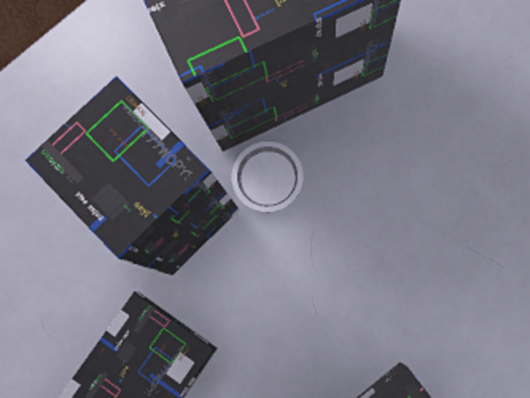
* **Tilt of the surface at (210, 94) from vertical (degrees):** 0 degrees
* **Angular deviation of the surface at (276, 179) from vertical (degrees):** 90 degrees
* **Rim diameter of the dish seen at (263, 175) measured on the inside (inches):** 1.7 inches
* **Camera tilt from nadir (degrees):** 9 degrees
